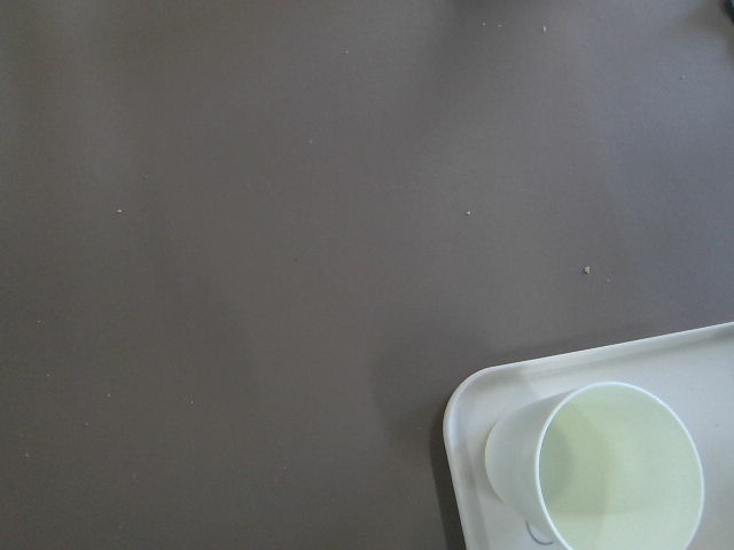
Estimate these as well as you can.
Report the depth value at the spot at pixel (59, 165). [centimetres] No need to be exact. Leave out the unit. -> 30
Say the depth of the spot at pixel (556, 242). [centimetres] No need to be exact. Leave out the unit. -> 34
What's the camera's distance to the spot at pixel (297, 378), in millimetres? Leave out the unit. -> 290
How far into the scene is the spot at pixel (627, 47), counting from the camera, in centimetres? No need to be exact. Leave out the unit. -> 39
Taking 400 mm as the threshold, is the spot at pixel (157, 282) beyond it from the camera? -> Nope.
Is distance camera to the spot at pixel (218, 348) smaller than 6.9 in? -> Nope.
